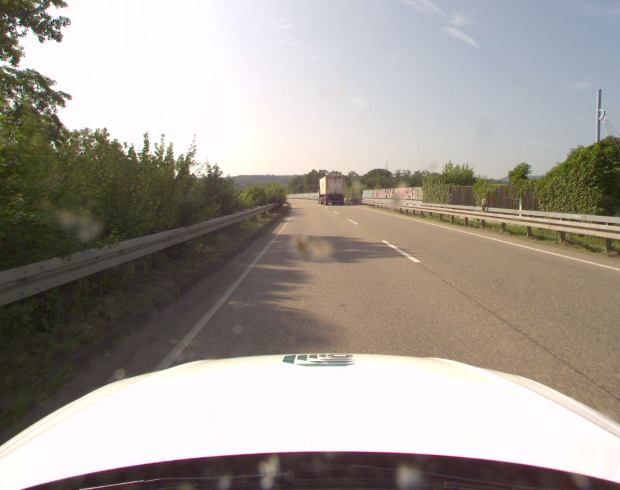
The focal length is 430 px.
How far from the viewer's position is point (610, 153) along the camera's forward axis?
1565cm

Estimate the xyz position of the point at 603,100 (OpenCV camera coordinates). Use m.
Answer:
(11.39, -5.54, 16.02)

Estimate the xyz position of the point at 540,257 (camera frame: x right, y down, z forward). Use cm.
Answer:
(541, 25, 1015)

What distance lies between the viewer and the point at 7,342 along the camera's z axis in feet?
12.2

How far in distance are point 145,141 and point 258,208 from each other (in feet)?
46.4

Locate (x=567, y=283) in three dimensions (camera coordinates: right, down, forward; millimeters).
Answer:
(4292, 611, 7256)

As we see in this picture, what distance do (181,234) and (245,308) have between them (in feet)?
10.7

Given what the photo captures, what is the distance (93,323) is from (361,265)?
5.78 meters

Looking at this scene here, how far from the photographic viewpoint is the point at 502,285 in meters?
7.18

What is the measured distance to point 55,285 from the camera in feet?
14.8

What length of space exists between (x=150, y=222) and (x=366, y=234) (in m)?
10.7

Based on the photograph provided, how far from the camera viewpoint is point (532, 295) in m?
6.50

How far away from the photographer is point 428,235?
617 inches

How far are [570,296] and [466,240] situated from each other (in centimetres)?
771

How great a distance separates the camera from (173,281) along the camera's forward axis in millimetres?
6995

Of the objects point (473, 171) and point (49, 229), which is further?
point (473, 171)

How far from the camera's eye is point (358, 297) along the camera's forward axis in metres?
6.51

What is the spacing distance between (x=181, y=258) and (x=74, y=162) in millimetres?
4205

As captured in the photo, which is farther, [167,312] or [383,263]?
[383,263]

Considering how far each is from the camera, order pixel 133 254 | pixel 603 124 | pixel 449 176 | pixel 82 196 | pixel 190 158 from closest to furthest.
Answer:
pixel 82 196
pixel 133 254
pixel 190 158
pixel 603 124
pixel 449 176

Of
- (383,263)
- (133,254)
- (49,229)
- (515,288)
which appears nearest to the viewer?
(49,229)

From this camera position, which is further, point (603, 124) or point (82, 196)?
point (603, 124)

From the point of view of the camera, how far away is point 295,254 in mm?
11239
